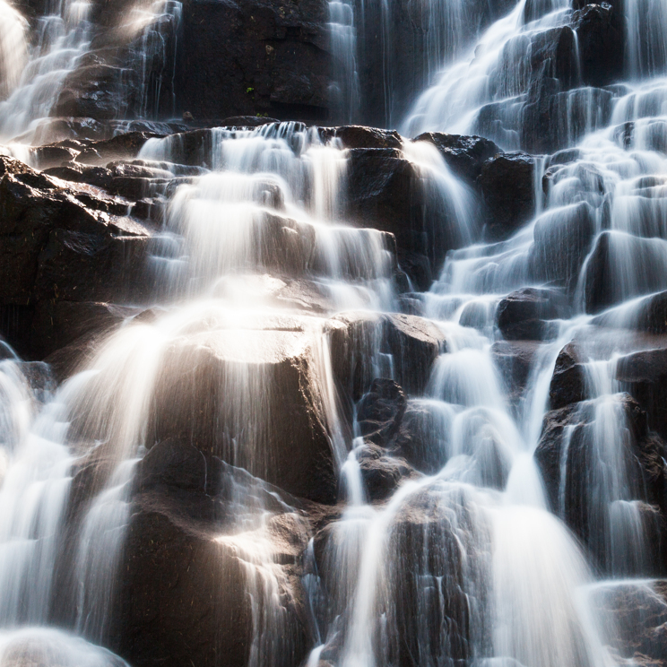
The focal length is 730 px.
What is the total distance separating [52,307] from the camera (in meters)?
7.39

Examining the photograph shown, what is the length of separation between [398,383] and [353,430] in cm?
73

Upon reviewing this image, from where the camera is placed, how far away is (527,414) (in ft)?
21.8

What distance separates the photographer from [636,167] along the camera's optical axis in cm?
973

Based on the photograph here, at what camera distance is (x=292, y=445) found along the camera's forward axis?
5.69 metres

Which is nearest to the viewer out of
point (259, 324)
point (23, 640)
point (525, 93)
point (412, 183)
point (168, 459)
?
point (23, 640)

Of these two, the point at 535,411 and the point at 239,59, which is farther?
the point at 239,59

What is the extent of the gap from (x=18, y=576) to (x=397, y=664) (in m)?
2.61

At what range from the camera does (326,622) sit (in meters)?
4.78

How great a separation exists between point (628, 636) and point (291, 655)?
6.87ft

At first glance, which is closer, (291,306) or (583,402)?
(583,402)

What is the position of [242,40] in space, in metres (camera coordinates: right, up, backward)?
(-1.83, 5.88, -14.60)

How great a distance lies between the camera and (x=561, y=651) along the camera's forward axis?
4585 millimetres

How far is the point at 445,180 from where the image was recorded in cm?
1016

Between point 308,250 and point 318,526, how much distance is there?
3.92 m

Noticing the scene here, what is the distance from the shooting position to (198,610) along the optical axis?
456 centimetres

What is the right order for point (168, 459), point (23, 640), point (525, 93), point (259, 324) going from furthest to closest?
point (525, 93), point (259, 324), point (168, 459), point (23, 640)

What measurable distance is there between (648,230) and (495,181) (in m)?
2.35

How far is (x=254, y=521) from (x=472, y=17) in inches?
549

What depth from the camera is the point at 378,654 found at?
15.0 feet

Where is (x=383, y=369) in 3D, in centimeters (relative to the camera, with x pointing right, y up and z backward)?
(47, -34, -691)

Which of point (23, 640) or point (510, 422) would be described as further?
point (510, 422)

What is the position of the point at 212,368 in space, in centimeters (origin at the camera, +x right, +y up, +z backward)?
(-95, -28, -572)
